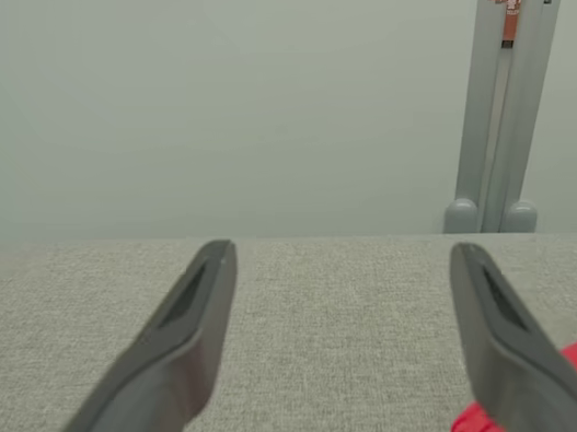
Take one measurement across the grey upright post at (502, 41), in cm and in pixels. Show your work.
Real size ≈ 8.2 cm
Opposite edges: (473, 38), (551, 48)
Size in pixels = √((551 - 473)² + (48 - 38)²) = 79 px
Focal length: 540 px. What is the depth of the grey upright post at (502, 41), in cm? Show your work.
Distance from the camera = focal length · real size / size in pixels = 540 · 8.2 / 79 = 56.1 cm
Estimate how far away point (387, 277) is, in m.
0.29
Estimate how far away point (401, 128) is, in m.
0.61
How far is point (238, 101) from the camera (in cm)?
59.2
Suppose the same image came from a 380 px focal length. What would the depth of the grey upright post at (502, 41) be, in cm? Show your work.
Distance from the camera = focal length · real size / size in pixels = 380 · 8.2 / 79 = 39.4 cm
